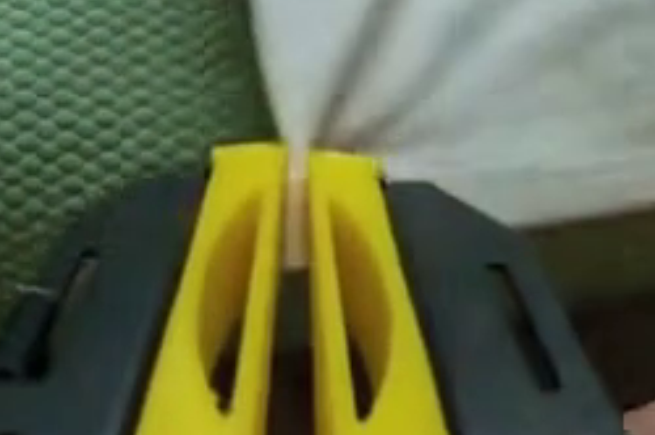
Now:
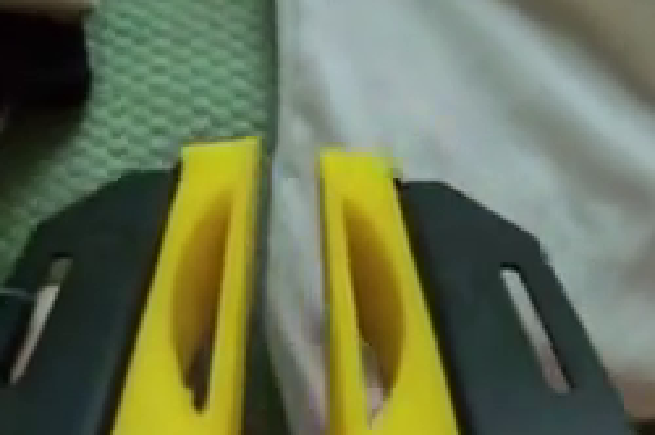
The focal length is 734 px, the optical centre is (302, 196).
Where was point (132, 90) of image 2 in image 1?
out of view
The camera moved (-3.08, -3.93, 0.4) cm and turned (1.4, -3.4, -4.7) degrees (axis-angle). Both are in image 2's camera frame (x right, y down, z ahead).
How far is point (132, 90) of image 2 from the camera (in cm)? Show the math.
In image 1: out of view, so can't triangulate
Estimated depth ≈ 24.9 cm
